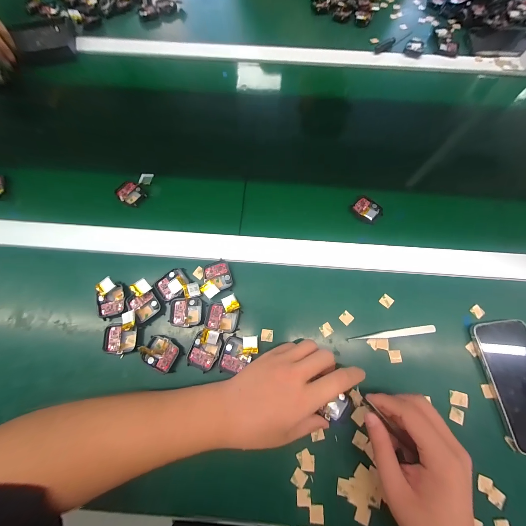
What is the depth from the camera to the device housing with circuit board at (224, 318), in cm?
30.5
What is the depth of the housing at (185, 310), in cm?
30.7
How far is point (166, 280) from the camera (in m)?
0.315
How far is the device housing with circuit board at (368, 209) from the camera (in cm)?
36.4
